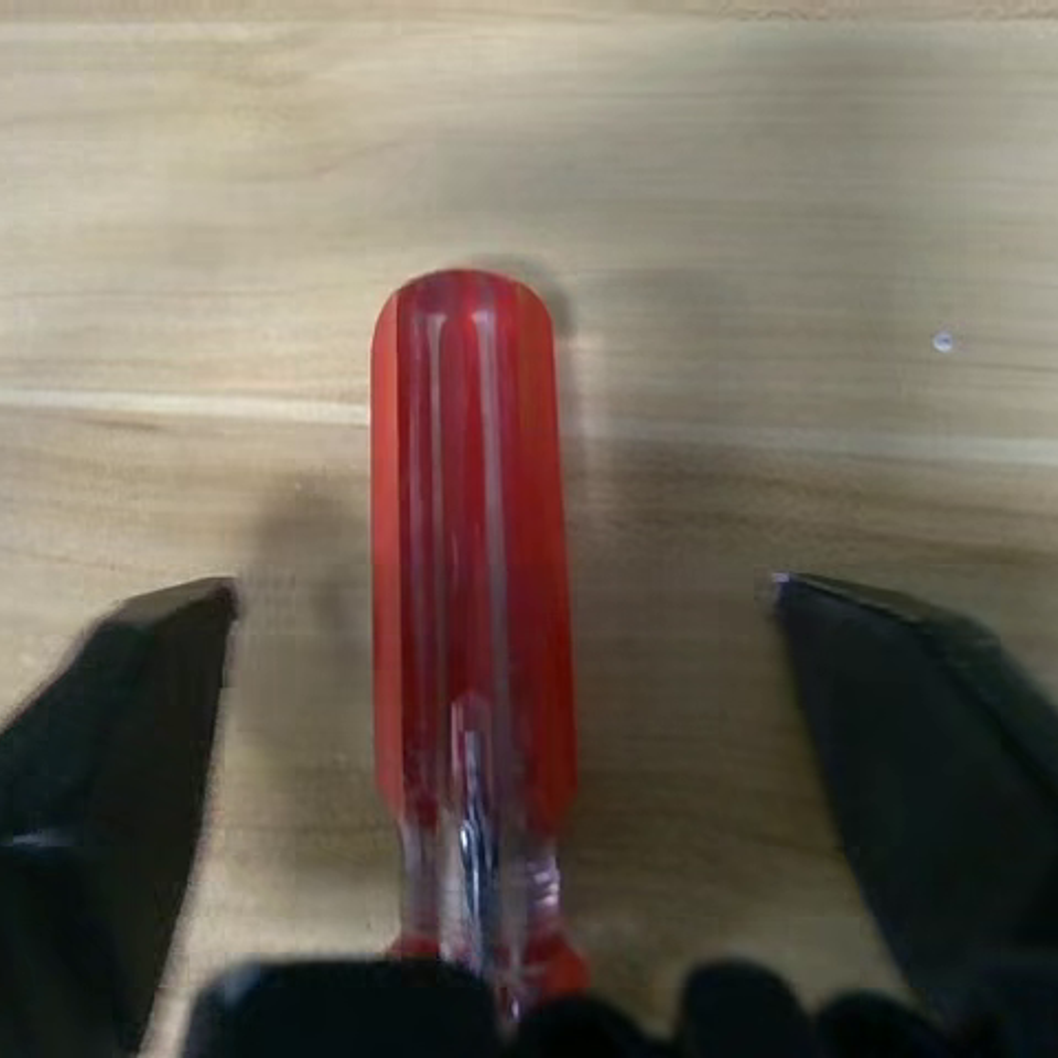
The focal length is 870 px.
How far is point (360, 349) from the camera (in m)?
0.125
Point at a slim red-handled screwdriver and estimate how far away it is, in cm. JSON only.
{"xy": [470, 439], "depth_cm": 10.8}
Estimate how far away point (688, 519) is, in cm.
11.2
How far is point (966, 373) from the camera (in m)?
0.112
